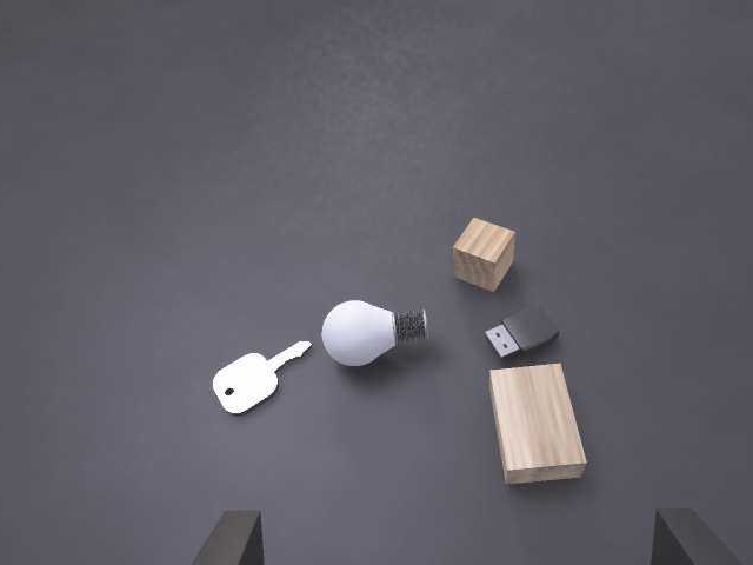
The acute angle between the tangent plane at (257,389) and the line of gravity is 90 deg.
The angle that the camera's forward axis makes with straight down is 40 deg.
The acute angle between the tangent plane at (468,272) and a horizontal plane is 90 deg.
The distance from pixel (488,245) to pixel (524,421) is 8 cm.
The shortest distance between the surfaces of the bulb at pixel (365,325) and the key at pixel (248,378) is 1 cm.
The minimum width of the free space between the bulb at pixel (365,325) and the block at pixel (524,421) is 3 cm.
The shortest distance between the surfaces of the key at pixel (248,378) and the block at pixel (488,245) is 7 cm.
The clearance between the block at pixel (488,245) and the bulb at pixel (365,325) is 3 cm.
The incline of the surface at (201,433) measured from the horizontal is 0 deg.
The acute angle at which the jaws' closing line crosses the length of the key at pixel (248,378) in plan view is 35 deg.
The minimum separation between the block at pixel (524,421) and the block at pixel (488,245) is 5 cm.
